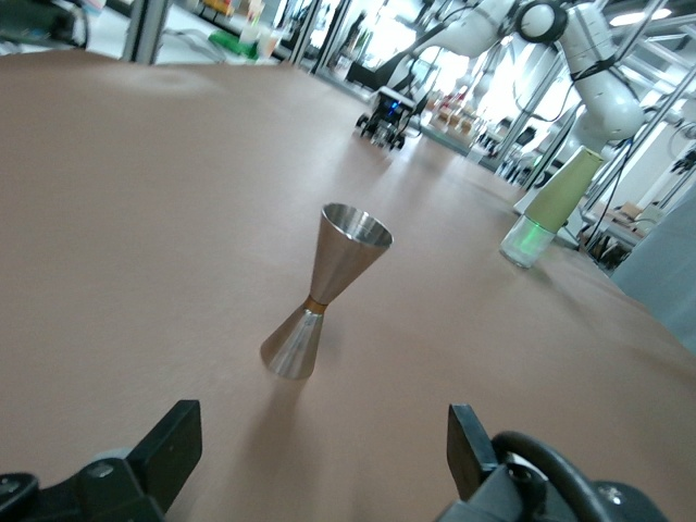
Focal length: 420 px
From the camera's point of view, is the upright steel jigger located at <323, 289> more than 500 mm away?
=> No
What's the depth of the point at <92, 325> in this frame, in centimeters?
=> 25.4 cm
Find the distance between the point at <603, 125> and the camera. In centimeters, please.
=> 107.7 cm
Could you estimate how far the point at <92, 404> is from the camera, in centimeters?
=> 21.5 cm
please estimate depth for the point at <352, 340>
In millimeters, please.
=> 362 mm
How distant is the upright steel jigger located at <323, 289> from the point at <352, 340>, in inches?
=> 4.3 in
